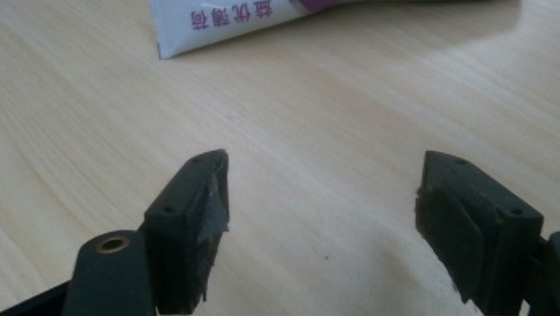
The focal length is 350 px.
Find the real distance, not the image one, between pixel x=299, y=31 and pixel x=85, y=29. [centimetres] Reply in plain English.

Around 11.6 cm.

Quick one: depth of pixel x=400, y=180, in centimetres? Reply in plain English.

Its depth is about 13.8 cm.

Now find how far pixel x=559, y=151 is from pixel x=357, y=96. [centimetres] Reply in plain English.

Roughly 8.6 cm.

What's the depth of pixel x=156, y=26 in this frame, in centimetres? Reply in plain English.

17.2 cm from the camera.

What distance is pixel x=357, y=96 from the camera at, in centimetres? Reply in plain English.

It's about 16.0 cm away.

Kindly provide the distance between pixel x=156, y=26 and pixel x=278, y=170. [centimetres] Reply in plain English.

Roughly 9.6 cm in a straight line.

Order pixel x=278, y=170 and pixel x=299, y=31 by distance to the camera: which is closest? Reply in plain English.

Looks like pixel x=278, y=170.

